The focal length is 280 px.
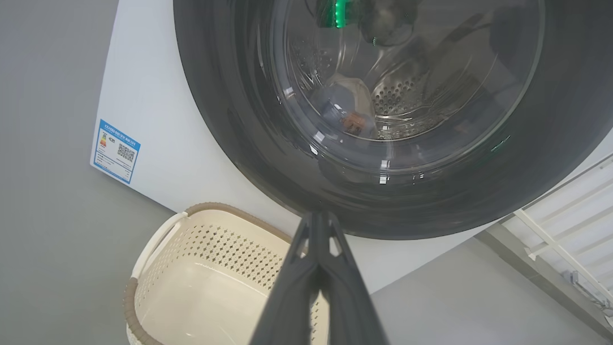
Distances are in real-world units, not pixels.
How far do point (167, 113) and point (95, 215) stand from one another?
22.6 cm

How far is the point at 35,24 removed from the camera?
67.9cm

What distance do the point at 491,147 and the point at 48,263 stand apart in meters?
0.616

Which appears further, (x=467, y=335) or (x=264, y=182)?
(x=467, y=335)

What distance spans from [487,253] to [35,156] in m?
1.752

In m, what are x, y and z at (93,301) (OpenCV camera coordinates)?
(-0.301, 0.183, 0.391)

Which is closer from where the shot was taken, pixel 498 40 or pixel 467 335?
pixel 498 40

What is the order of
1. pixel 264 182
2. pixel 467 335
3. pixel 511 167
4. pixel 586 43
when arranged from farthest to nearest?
pixel 467 335 → pixel 264 182 → pixel 511 167 → pixel 586 43

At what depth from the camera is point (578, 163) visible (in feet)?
0.920

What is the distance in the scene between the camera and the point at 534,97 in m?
0.285

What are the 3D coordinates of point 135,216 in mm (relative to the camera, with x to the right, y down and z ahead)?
(-305, 81, 509)

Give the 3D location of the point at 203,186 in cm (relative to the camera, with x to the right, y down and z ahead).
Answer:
(-17.3, 2.5, 48.0)

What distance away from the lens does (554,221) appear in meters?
1.366

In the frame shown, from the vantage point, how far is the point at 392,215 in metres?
0.387

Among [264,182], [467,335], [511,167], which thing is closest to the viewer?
[511,167]

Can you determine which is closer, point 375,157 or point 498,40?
point 498,40

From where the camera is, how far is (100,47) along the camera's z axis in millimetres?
747

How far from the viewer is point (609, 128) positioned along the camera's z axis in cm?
26.0

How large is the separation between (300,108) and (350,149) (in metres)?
0.095

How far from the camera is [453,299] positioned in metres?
0.904

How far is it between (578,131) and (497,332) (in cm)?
100.0

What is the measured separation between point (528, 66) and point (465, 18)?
86mm

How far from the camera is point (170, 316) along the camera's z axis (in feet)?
1.441
